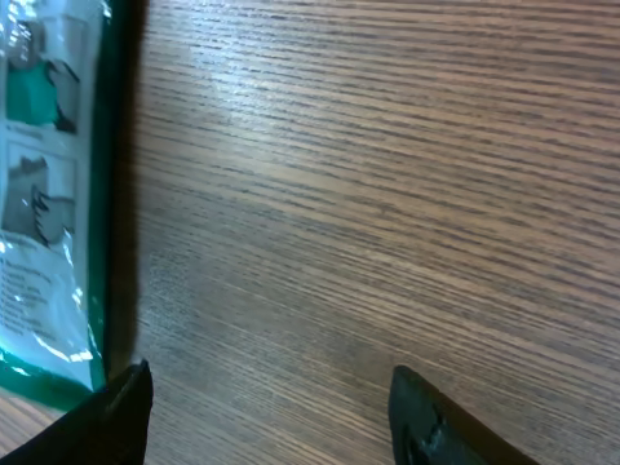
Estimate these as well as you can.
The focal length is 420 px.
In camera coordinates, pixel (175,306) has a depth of 16.0 centimeters.
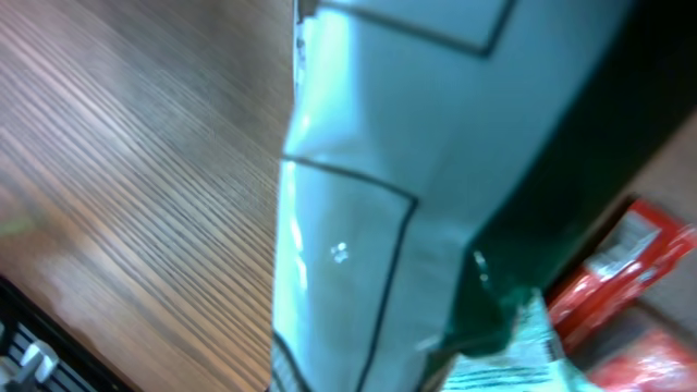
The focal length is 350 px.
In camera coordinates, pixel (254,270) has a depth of 24.5 centimeters.
